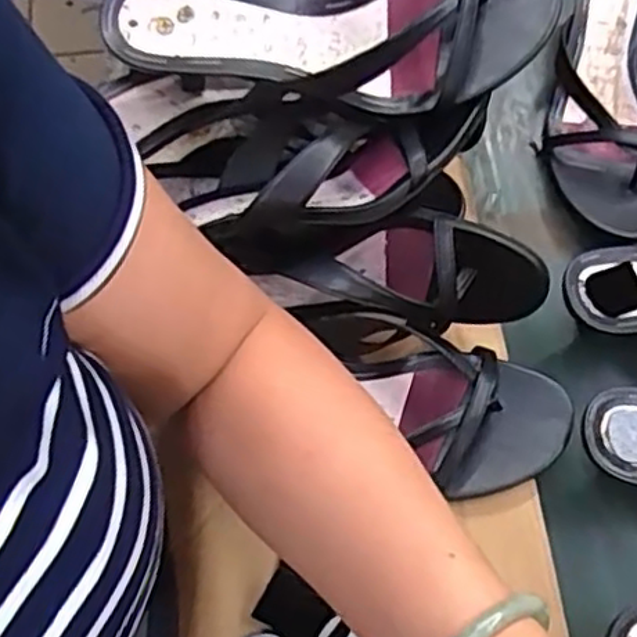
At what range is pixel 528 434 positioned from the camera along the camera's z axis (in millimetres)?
464

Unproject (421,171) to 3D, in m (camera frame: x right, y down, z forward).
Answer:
(0.055, -0.078, 0.430)

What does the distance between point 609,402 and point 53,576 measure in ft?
1.07

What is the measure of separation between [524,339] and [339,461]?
0.27 meters

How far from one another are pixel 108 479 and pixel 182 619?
232mm

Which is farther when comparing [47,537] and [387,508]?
[387,508]

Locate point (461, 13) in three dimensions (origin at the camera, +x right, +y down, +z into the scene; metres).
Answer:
(0.076, -0.162, 0.427)

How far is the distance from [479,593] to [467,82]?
0.28m

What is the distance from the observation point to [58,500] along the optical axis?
0.24 metres

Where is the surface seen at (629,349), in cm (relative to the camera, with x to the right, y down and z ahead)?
(20.7, 2.1, 53.6)

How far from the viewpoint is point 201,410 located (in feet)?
1.20

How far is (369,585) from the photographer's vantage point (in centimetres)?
29.8

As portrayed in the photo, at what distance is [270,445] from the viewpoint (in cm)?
33.3

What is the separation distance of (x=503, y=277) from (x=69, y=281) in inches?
10.10

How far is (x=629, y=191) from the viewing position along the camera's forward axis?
1.805ft

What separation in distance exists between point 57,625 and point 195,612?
227mm

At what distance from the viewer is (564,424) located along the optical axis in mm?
459

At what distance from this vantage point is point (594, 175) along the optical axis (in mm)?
563

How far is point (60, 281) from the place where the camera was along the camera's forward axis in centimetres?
24.8
